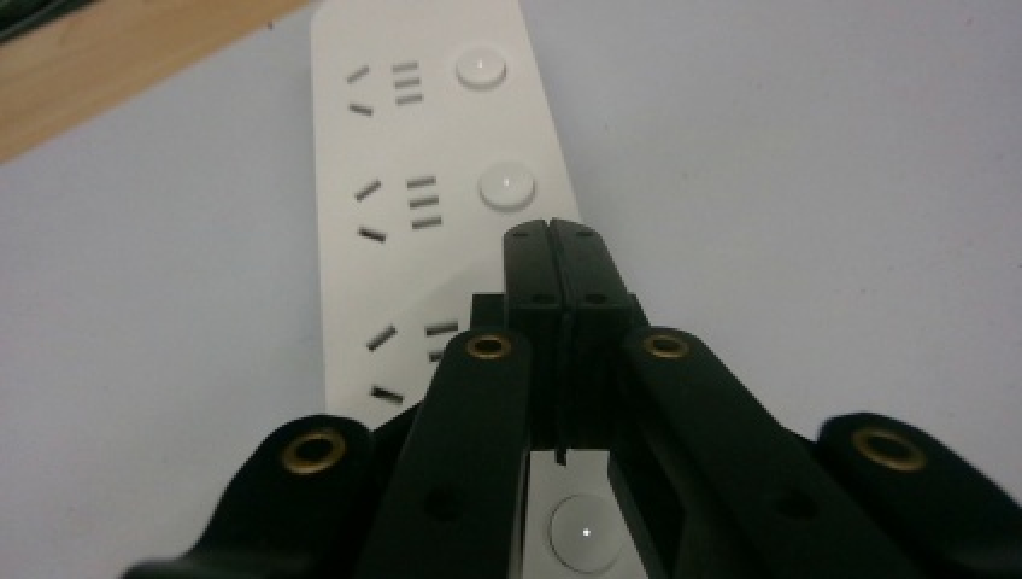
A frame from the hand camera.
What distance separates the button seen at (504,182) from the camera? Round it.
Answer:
Approx. 5 inches
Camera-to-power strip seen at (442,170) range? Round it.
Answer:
Approx. 6 inches
